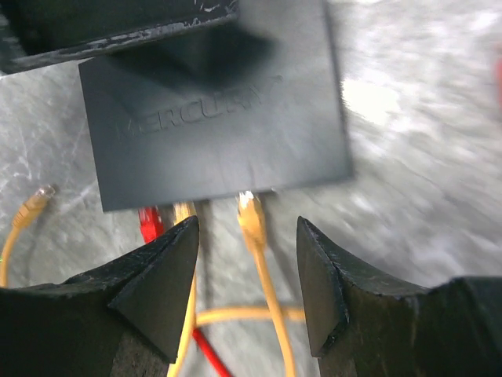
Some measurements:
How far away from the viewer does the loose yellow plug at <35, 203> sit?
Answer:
251mm.
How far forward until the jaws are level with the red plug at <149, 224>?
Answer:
28mm.
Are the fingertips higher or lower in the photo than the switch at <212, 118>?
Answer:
Lower.
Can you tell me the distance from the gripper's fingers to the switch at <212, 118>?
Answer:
61mm.
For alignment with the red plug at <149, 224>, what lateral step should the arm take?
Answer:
Left: 65mm.
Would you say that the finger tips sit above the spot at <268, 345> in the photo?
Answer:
Yes.
